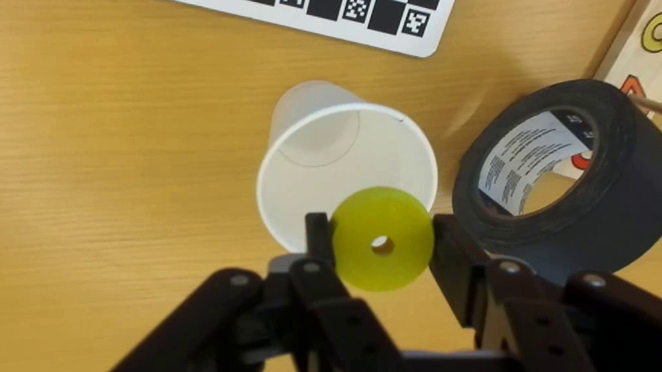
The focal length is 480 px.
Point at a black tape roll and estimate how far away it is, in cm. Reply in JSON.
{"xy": [628, 183], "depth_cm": 24.4}
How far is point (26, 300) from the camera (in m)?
0.369
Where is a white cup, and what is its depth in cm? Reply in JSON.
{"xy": [326, 186], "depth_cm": 32.3}
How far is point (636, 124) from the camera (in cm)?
25.0
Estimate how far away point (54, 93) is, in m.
0.302
